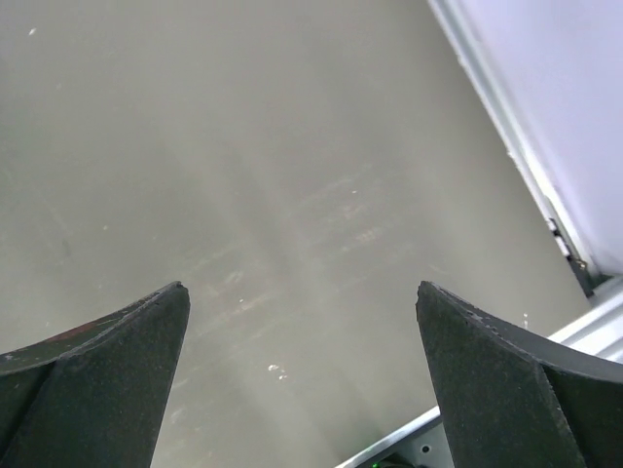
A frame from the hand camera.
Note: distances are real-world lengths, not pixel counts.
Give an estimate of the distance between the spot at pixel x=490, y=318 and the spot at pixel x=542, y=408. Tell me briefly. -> Close to 4 centimetres.
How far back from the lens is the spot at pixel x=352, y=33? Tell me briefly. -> Roughly 34 centimetres from the viewpoint.
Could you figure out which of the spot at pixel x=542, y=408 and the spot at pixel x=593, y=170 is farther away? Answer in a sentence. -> The spot at pixel x=593, y=170 is the farther one.
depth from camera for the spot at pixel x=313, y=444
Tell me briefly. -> About 36 centimetres from the camera.
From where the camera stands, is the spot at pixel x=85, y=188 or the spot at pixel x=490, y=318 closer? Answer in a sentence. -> That would be the spot at pixel x=490, y=318.
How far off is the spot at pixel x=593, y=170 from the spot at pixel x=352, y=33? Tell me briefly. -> Best guess: 24 centimetres.
